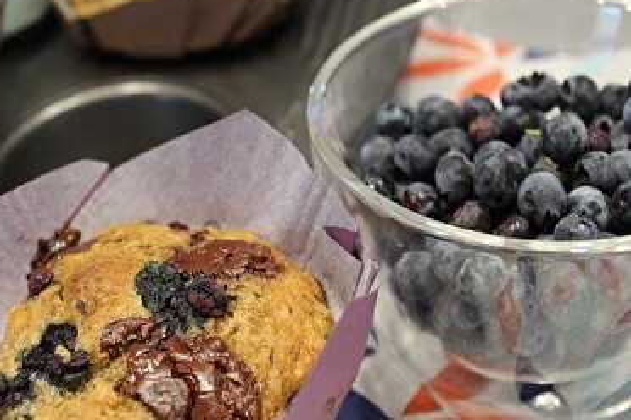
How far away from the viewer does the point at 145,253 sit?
33.0 cm.

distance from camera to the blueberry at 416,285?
33.9 cm.

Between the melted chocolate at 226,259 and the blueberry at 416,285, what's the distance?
4.3 cm.

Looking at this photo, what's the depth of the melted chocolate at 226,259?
32.6 cm.

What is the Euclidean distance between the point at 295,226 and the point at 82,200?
4.6 cm.

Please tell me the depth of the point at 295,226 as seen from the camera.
33.9 cm.

